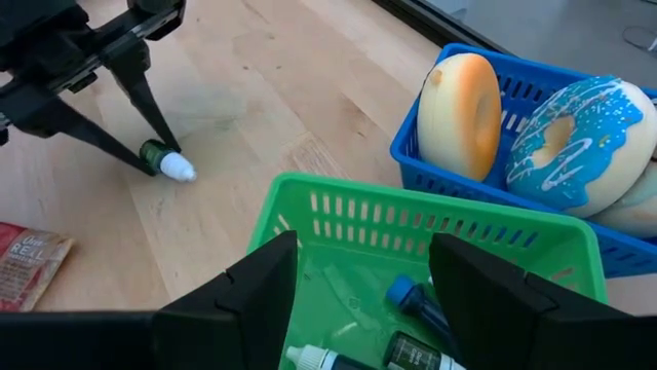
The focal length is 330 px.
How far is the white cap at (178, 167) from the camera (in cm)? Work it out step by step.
Actual size ≈ 2.6 cm
Edge pixels: (162, 159), (196, 176)
Size in pixels = √((196 - 162)² + (176 - 159)²) = 38 px
Depth = focal length × actual size / size in pixels = 330 × 2.6 / 38 = 22.6 cm
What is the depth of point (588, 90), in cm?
17.2
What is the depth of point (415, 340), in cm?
16.3
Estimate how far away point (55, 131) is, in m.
0.21
